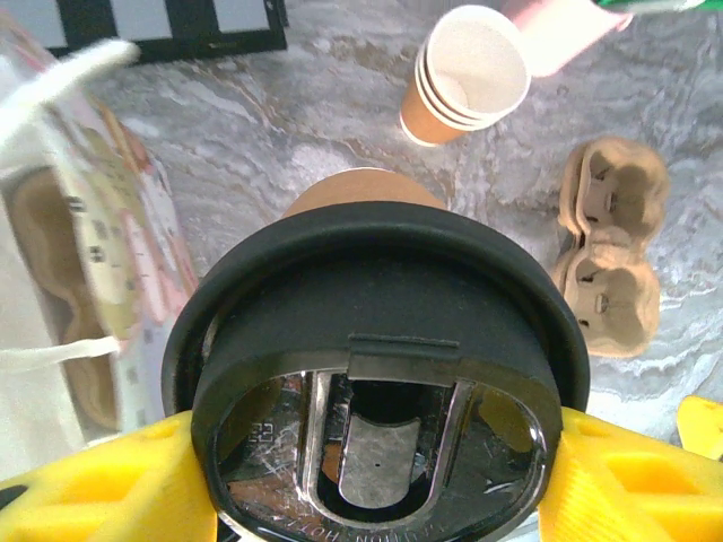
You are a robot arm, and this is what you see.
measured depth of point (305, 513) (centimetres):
8.5
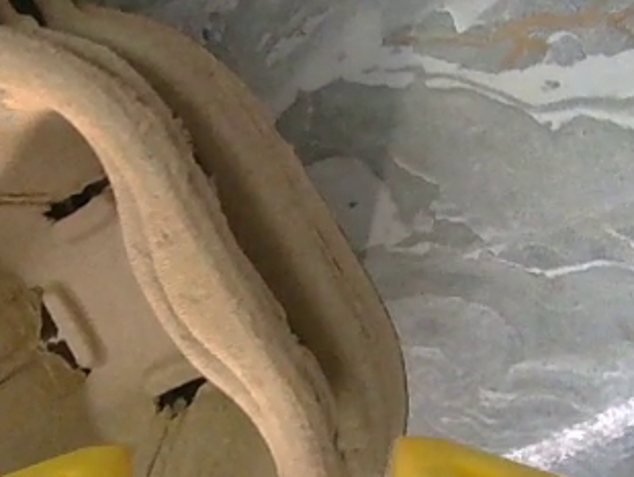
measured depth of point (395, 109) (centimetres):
15.4
